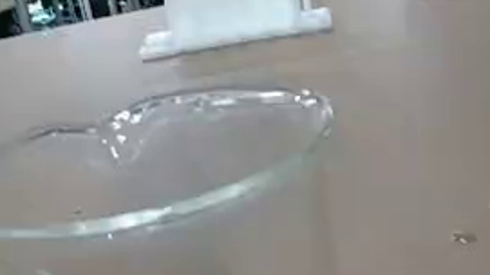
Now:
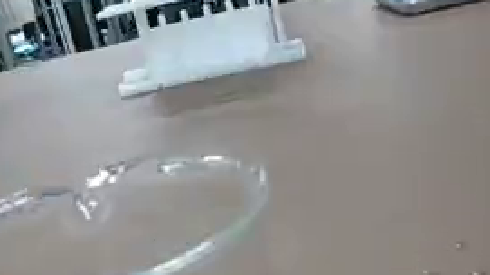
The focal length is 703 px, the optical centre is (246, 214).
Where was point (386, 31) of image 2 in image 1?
[414, 4]
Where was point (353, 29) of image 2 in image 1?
[380, 1]
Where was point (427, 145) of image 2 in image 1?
[458, 112]
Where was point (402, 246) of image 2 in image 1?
[434, 207]
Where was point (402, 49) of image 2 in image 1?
[430, 21]
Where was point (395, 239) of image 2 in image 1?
[426, 200]
